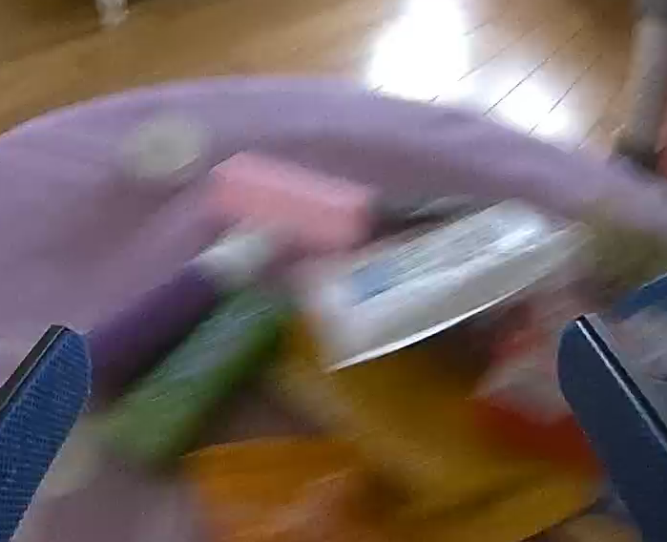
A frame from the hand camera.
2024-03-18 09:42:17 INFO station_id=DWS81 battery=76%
(1) So how far away from us is the wooden floor seen at (338, 5) in this picture?
Solution: About 169.9 cm.
(2) Please identify which of pixel (103, 75) and pixel (302, 97) is nearest the camera.
Solution: Pixel (302, 97).
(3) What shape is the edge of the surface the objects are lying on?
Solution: Curved, like a rounded tabletop
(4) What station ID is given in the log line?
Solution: DWS81
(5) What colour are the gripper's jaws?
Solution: Dark blue
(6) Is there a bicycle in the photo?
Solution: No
(7) camera-to-pink box seen at (290, 200) minus camera-to-spot seen at (195, 386)?
Solution: About 5.5 cm.
